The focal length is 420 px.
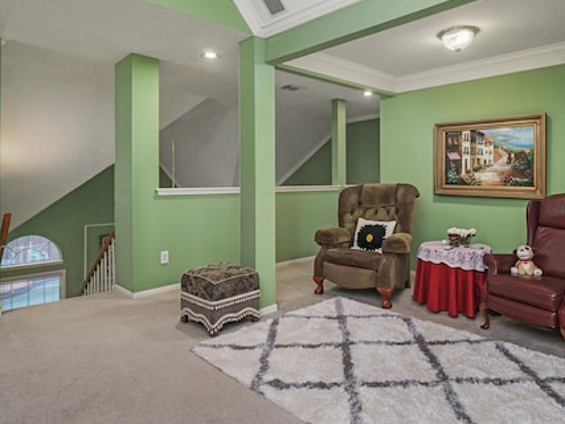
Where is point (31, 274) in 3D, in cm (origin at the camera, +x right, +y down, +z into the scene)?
(-430, 108, 748)

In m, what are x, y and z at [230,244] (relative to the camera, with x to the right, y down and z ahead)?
(-0.59, 0.38, 4.90)

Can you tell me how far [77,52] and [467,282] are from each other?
403cm

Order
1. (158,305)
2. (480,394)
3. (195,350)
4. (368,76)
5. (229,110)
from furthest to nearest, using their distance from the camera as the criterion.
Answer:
1. (229,110)
2. (368,76)
3. (158,305)
4. (195,350)
5. (480,394)

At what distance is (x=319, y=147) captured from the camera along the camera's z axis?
8.47m

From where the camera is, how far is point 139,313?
12.0 feet

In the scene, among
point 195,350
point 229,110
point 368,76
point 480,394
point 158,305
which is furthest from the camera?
point 229,110

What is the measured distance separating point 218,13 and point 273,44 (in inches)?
19.2

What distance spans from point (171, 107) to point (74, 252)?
12.5 feet

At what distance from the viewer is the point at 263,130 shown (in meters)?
3.56

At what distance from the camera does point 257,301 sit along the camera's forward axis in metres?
3.40

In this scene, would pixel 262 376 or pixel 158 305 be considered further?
pixel 158 305

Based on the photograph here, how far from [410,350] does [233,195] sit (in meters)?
2.81

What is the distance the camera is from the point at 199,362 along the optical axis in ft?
8.70

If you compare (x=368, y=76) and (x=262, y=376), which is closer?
(x=262, y=376)

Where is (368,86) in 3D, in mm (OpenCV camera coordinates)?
(1012, -1459, 4820)

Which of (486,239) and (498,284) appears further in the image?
(486,239)

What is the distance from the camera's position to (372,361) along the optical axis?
2564 mm

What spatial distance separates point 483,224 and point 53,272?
7099mm

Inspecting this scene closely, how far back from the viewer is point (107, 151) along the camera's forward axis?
5.79m

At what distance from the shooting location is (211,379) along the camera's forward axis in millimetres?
2414

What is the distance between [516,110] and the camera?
4130mm

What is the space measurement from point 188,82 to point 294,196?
1.97 meters
